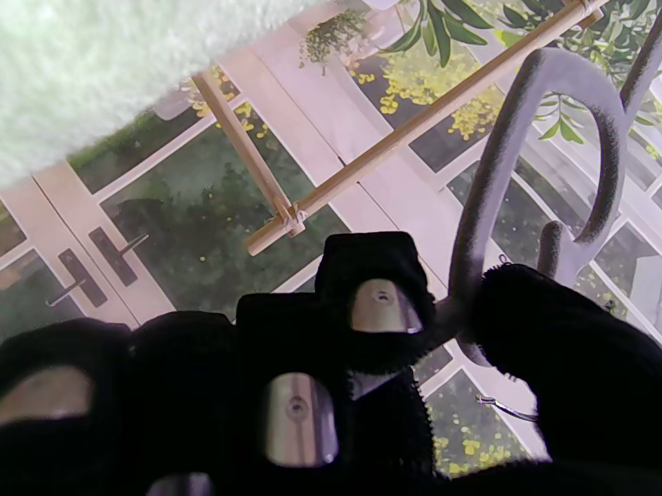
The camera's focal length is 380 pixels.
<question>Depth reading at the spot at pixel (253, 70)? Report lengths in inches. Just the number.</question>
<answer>17.9</answer>
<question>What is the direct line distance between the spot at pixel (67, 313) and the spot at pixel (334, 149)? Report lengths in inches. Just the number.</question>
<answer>14.1</answer>
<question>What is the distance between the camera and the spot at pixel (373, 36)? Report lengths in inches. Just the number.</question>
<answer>19.8</answer>
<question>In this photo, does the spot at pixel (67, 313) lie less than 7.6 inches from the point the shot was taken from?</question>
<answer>no</answer>
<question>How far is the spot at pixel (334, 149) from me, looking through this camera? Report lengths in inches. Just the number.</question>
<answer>18.0</answer>
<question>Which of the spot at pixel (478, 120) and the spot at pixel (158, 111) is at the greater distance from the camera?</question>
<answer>spot at pixel (478, 120)</answer>
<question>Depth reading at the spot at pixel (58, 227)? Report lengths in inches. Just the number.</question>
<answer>15.4</answer>
